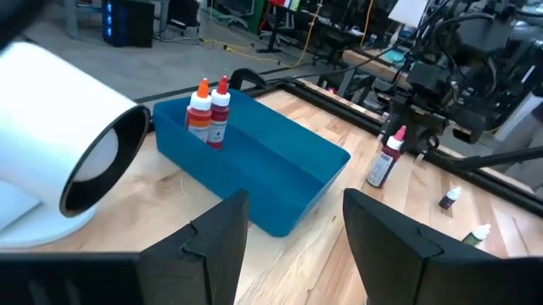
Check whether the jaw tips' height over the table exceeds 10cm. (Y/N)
Y

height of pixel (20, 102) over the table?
It's 14.1cm up.

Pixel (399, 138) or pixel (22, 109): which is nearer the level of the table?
Pixel (399, 138) is lower.

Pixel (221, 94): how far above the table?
Its height is 9.9cm.

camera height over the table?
It's 25.6cm up.

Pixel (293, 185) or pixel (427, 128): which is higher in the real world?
It's pixel (427, 128).

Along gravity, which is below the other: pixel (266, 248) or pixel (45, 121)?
It's pixel (266, 248).

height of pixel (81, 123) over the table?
Its height is 13.6cm.

